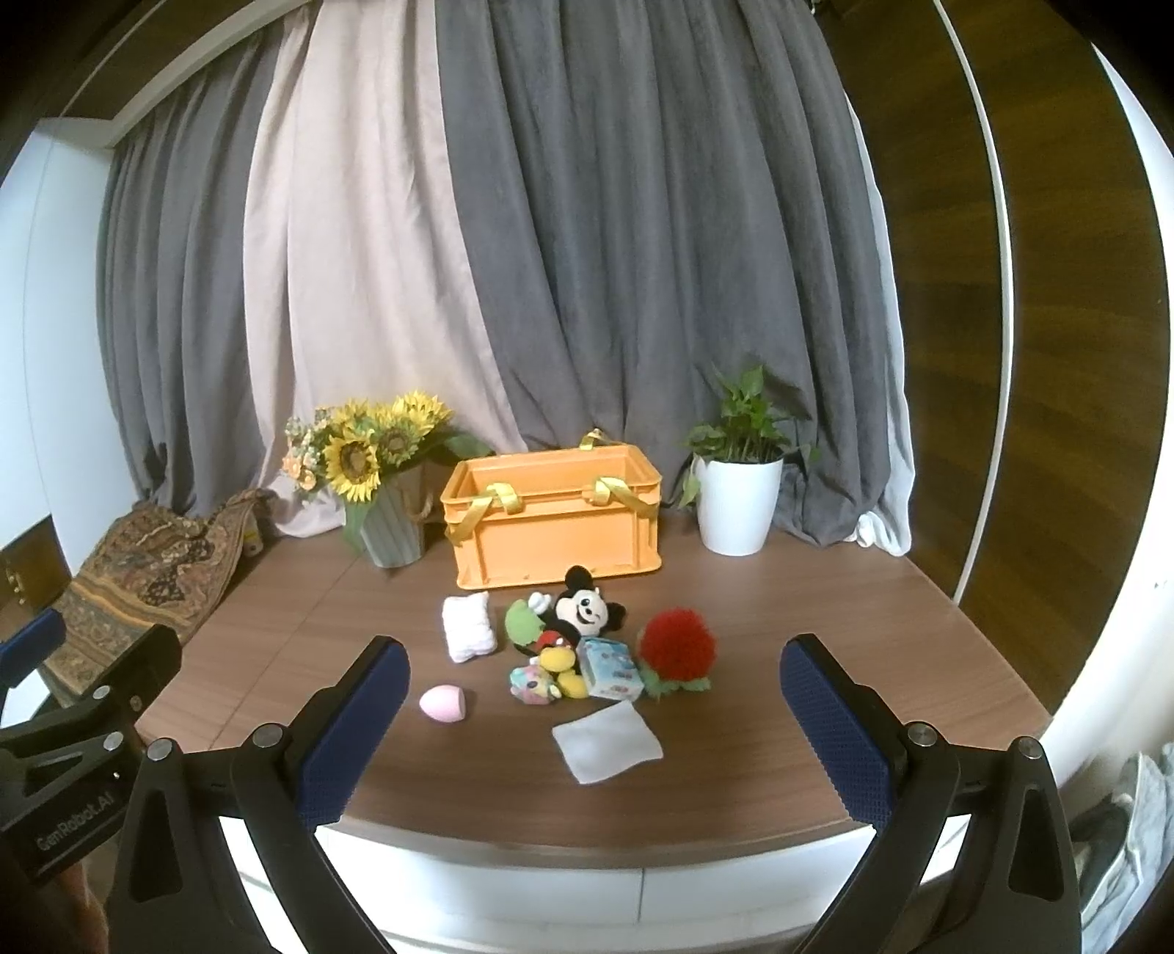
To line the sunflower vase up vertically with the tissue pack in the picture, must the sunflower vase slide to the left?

no

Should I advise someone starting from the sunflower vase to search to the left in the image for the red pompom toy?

no

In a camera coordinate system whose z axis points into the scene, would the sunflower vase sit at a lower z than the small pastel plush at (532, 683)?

no

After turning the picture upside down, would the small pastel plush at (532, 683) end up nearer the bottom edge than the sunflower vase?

no

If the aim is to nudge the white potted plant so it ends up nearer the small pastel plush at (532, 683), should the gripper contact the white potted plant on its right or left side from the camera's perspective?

right

